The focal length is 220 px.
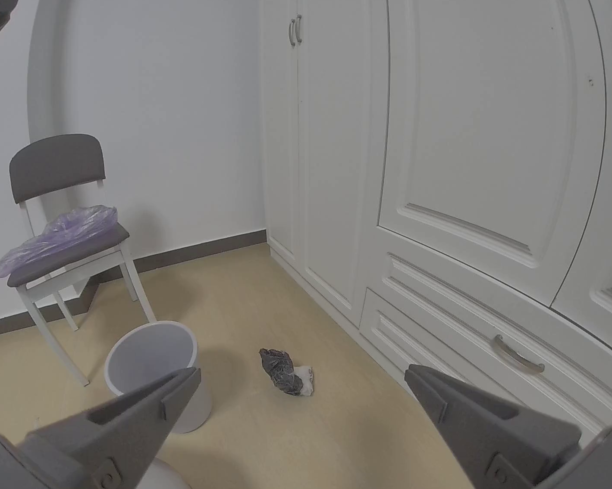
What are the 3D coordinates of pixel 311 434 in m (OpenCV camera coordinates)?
(0.016, 0.482, 0.454)

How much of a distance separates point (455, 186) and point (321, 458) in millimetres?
657

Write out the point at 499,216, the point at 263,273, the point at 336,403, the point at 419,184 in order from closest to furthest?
1. the point at 499,216
2. the point at 419,184
3. the point at 336,403
4. the point at 263,273

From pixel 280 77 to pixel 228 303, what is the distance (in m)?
0.974

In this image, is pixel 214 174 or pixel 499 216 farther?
pixel 214 174

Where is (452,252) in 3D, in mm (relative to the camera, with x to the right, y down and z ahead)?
(280, 11, 382)

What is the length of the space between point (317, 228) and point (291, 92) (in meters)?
0.517

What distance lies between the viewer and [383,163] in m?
0.483

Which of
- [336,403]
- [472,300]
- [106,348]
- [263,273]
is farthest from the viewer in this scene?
[263,273]

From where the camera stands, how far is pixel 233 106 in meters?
1.105

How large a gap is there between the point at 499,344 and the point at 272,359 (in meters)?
0.504

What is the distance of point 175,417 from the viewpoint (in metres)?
0.064

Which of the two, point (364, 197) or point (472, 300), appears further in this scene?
point (364, 197)

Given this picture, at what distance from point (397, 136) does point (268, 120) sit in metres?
0.716

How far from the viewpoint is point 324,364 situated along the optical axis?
663 millimetres

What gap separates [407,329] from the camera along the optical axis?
20.01 inches

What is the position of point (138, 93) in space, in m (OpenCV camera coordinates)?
(-0.824, -0.773, 0.826)

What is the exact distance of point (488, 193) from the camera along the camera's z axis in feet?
1.002

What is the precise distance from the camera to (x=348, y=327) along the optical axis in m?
0.762

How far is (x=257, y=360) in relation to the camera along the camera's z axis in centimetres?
66.8

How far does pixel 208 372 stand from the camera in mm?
610

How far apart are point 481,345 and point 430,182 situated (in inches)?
13.10

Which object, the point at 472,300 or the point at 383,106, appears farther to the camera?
the point at 383,106
